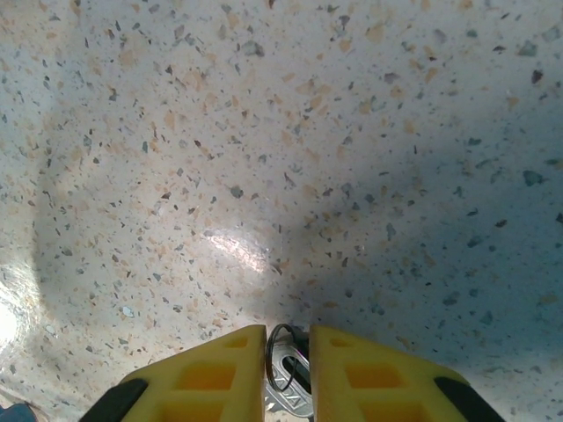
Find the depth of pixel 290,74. 0.084 meters
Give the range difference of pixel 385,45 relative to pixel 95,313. -0.048 meters
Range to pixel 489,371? 0.089 meters
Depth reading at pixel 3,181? 0.120 meters
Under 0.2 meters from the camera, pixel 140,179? yes
